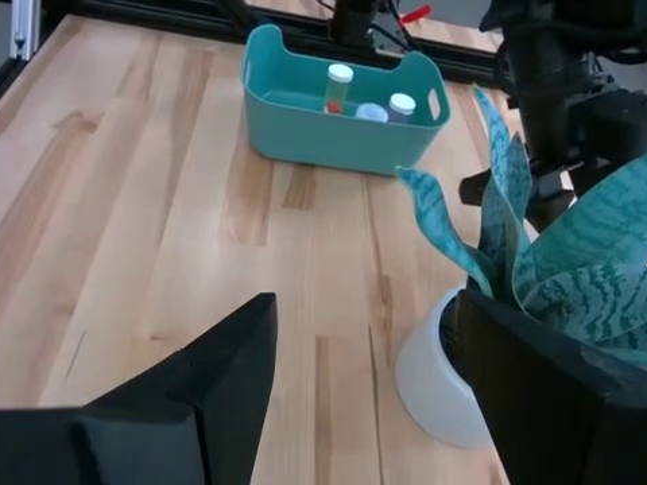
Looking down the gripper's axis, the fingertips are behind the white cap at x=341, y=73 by 40.1 cm.
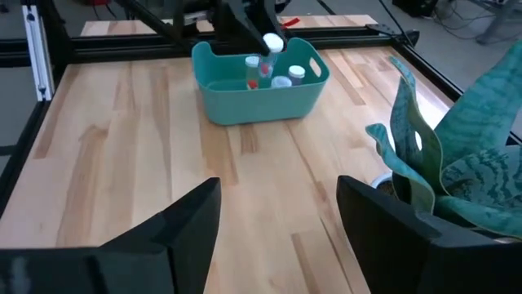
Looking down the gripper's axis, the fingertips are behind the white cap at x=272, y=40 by 26.2 cm.
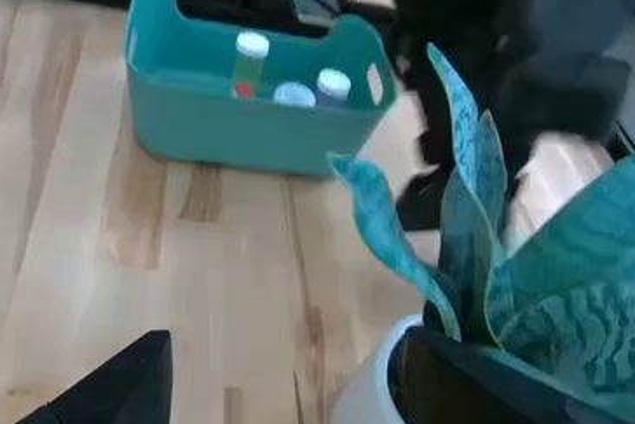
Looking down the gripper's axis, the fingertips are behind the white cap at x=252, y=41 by 40.4 cm.
